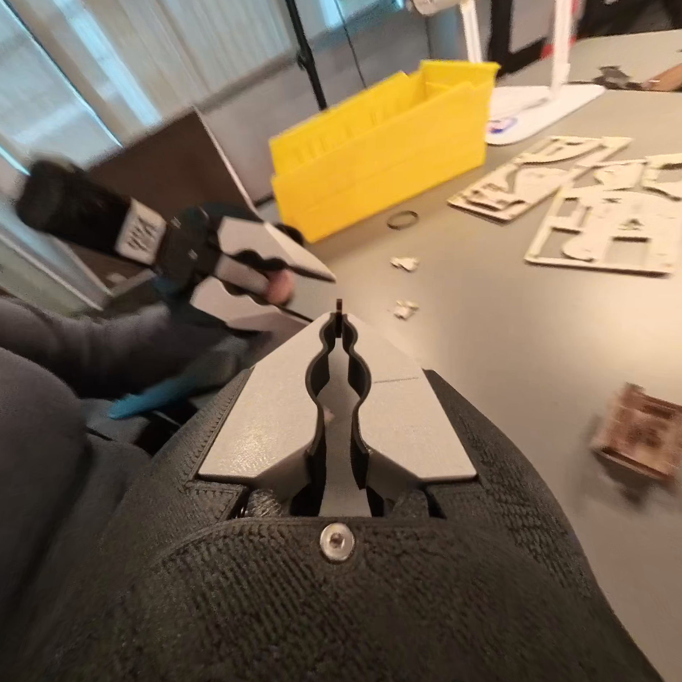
### Depth order question: does the yellow bin at (x=379, y=169) come after the surface at (x=44, y=13) going away from the camera?
[A] No
[B] Yes
A

### What distance is there between the surface at (x=295, y=142) and the yellow bin at (x=379, y=169)?
[A] 21.6 centimetres
[B] 45.1 centimetres
A

### Measure the straight-line distance from the surface at (x=264, y=82) to the surface at (x=30, y=30).
[A] 139.1 centimetres
[B] 32.7 centimetres
[C] 286.9 centimetres
[D] 67.4 centimetres
A

